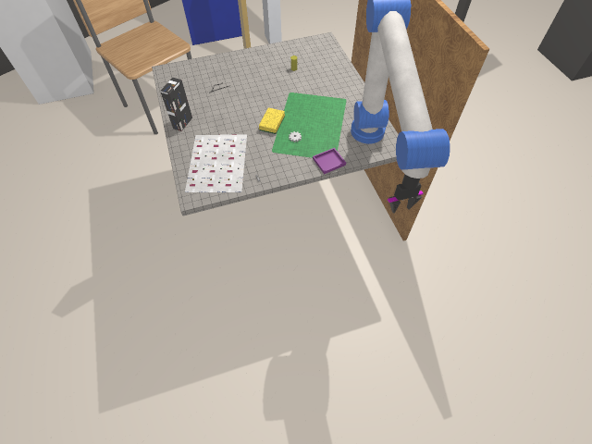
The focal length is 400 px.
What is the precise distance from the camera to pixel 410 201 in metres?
1.263

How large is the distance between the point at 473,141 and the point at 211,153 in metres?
1.832

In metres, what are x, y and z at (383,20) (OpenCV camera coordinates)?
(0.265, -0.611, 1.218)

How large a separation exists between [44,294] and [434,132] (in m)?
2.008

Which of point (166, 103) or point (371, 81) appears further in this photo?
point (166, 103)

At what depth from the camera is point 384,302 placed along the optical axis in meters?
2.009

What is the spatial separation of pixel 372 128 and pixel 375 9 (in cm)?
45.9

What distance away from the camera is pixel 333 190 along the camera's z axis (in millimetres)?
2406

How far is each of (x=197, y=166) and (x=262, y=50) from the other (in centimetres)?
78.2

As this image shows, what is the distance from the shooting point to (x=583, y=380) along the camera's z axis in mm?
1800

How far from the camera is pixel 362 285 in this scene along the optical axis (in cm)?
206.2

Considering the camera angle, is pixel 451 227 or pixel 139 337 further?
pixel 451 227

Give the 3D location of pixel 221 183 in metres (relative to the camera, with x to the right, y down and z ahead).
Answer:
(-0.279, -0.144, 1.501)

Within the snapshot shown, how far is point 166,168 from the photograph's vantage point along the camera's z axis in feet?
8.222

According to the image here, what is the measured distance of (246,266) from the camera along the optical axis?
2125mm

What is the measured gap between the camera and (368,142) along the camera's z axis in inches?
63.04

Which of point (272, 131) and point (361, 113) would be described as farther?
point (272, 131)
